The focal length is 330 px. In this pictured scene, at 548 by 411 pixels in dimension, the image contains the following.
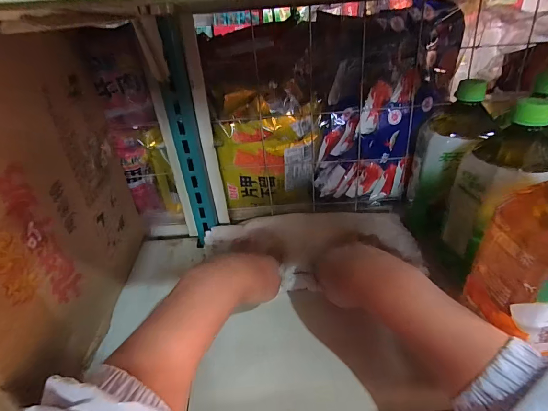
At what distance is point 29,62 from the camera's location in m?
0.271

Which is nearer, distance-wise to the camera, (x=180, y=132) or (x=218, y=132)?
(x=180, y=132)

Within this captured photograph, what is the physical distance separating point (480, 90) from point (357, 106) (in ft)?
0.470

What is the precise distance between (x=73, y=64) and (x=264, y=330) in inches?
13.45

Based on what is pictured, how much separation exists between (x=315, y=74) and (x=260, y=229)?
0.236 meters

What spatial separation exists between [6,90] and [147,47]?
0.428ft

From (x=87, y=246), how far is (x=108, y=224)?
55 millimetres

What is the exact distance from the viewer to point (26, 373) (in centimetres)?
24.6

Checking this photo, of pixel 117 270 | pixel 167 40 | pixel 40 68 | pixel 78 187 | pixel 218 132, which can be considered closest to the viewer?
pixel 40 68

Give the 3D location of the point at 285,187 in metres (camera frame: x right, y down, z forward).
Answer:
(0.018, -0.029, 0.526)

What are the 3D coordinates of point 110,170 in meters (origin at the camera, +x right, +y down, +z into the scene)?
(-0.201, -0.043, 0.407)

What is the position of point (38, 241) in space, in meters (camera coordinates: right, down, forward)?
(-0.190, 0.029, 0.267)

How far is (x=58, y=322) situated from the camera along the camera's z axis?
11.35 inches

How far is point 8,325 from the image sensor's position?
0.230 metres

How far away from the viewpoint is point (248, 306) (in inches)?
15.53

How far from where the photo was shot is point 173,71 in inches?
15.19

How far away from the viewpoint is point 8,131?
9.53 inches

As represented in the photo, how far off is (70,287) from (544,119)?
0.465 meters

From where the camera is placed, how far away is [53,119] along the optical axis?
299mm

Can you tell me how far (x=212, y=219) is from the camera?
498 mm

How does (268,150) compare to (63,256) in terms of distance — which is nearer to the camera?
(63,256)

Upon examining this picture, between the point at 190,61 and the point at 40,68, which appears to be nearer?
the point at 40,68

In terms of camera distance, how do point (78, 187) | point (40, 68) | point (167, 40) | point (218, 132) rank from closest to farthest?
point (40, 68)
point (78, 187)
point (167, 40)
point (218, 132)
